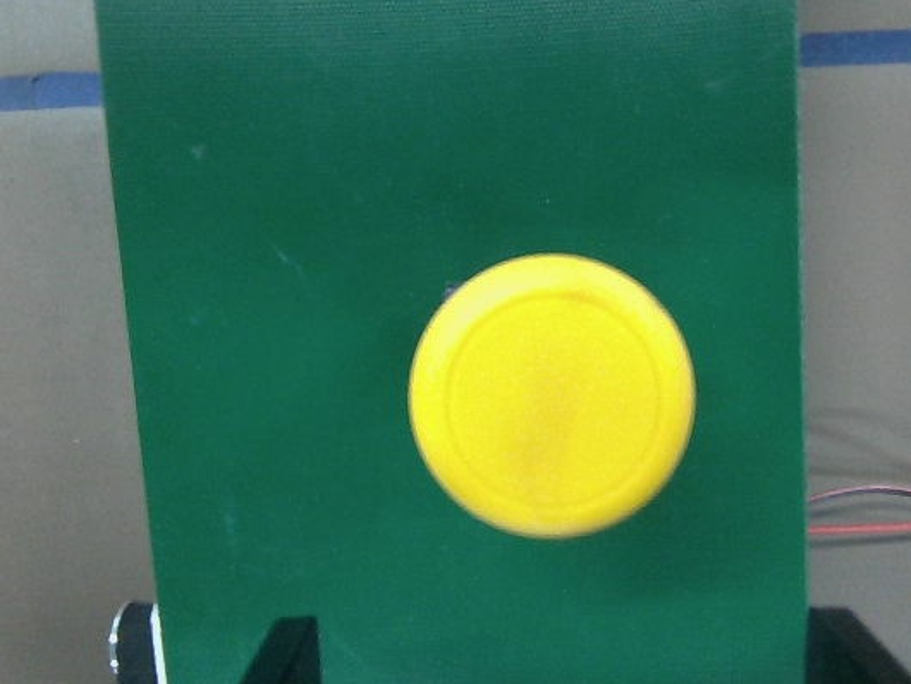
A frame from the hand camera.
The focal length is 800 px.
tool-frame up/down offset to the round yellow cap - Up: 5.0 cm
